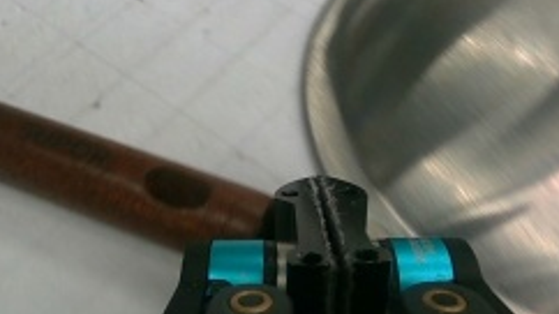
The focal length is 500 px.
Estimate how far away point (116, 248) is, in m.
0.11
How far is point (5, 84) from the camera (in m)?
0.14
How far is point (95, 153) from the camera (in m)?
0.11
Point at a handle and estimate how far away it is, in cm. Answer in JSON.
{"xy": [162, 199], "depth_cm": 9.7}
